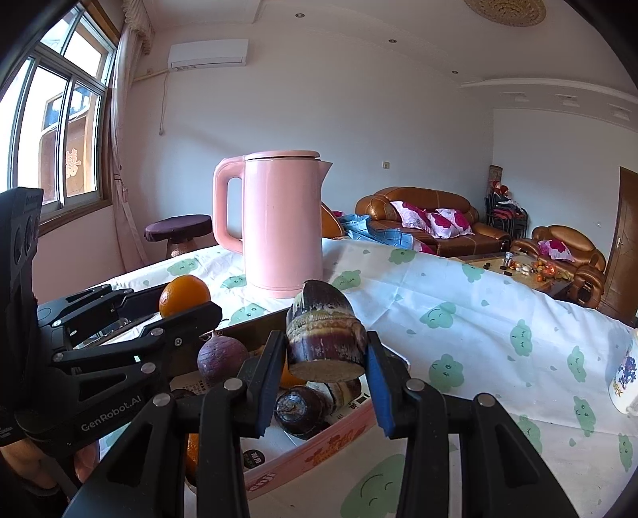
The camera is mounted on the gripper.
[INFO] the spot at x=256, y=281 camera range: 0.4 m
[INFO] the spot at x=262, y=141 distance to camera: 2.1 m
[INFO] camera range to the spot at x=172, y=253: 1.7 m
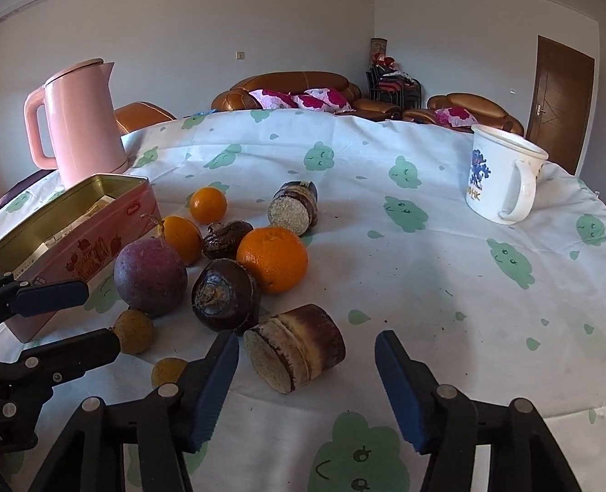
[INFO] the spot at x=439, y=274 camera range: 0.2 m
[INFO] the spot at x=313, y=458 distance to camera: 0.1 m
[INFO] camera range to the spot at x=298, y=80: 2.7 m
